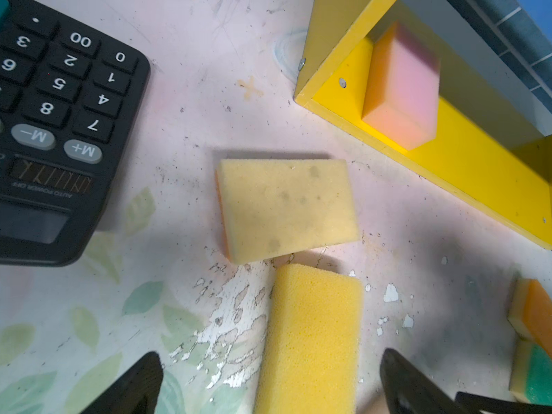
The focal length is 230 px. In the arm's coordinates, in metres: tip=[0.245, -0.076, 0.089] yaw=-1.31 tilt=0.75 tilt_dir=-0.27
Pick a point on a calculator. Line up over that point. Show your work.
Calculator: at (46, 84)
Going straight down, the gripper lands at: (217, 320)
Error right in the picture ≈ -0.102 m
Error up in the picture ≈ 0.129 m
Picture right, in the arm's axes = (cos(yaw), sin(yaw)) = (cos(-1.31), sin(-1.31)) = (0.258, -0.966)
Picture up, in the arm's axes = (-sin(yaw), cos(yaw)) = (0.966, 0.258)
Move = error right × picture right + error up × picture up = -0.102 × (0.258, -0.966) + 0.129 × (0.966, 0.258) = (0.098, 0.132) m
New position = tip + move = (0.245, -0.076) + (0.098, 0.132) = (0.343, 0.056) m
Length of the move = √(0.098² + 0.132²) = 0.164 m
Lined up to begin with (within 0.02 m)? 0.164 ≥ 0.02, so no
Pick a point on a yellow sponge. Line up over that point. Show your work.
Yellow sponge: at (310, 352)
Going straight down, the gripper lands at: (217, 320)
Error right in the picture ≈ 0.061 m
Error up in the picture ≈ -0.021 m
Picture right, in the arm's axes = (cos(yaw), sin(yaw)) = (cos(-1.31), sin(-1.31)) = (0.258, -0.966)
Picture up, in the arm's axes = (-sin(yaw), cos(yaw)) = (0.966, 0.258)
Move = error right × picture right + error up × picture up = 0.061 × (0.258, -0.966) + (-0.021) × (0.966, 0.258) = (-0.005, -0.064) m
New position = tip + move = (0.245, -0.076) + (-0.005, -0.064) = (0.240, -0.140) m
Length of the move = √((-0.005)² + (-0.064)²) = 0.064 m
Lined up to begin with (within 0.02 m)? 0.064 ≥ 0.02, so no
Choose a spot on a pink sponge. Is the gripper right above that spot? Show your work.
Pink sponge: at (400, 109)
Going straight down, the gripper lands at: (217, 320)
Error right in the picture ≈ 0.156 m
Error up in the picture ≈ 0.170 m
Picture right, in the arm's axes = (cos(yaw), sin(yaw)) = (cos(-1.31), sin(-1.31)) = (0.258, -0.966)
Picture up, in the arm's axes = (-sin(yaw), cos(yaw)) = (0.966, 0.258)
Move = error right × picture right + error up × picture up = 0.156 × (0.258, -0.966) + 0.170 × (0.966, 0.258) = (0.204, -0.107) m
New position = tip + move = (0.245, -0.076) + (0.204, -0.107) = (0.449, -0.183) m
Length of the move = √(0.204² + (-0.107)²) = 0.230 m
Lined up (within 0.02 m)? 0.230 ≥ 0.02, so no
